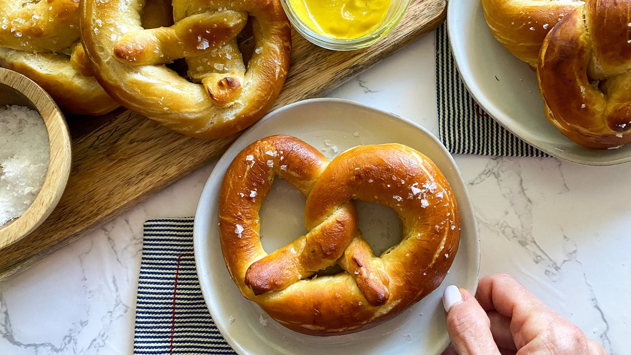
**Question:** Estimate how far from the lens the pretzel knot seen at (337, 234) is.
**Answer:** Around 273 millimeters

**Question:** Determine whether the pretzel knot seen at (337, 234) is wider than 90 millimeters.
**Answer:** Yes

